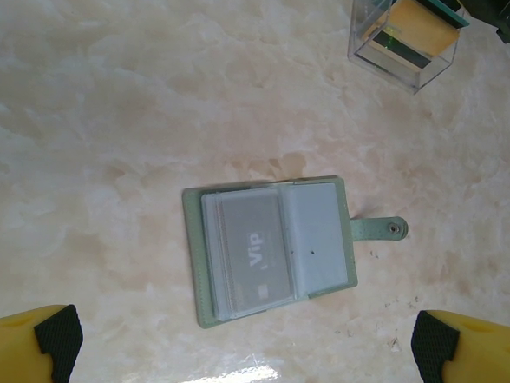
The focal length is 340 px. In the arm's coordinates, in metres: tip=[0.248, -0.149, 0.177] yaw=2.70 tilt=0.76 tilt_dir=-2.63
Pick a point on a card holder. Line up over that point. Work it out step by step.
Card holder: pixel (266, 249)
Spot straight below the gripper: (131, 277)
Error right in the image ≈ 0.103 m
Error up in the image ≈ 0.021 m
Image right, in the arm's axes = (cos(yaw), sin(yaw)) = (cos(2.70), sin(2.70)) = (-0.904, 0.427)
Image up, in the arm's axes = (-sin(yaw), cos(yaw)) = (-0.427, -0.904)
Move = error right × image right + error up × image up = 0.103 × (-0.904, 0.427) + 0.021 × (-0.427, -0.904) = (-0.102, 0.025) m
New position = tip + move = (0.248, -0.149) + (-0.102, 0.025) = (0.146, -0.124) m
Length of the move = √((-0.102)² + 0.025²) = 0.105 m
Already lined up (within 0.02 m)? 0.105 ≥ 0.02, so no
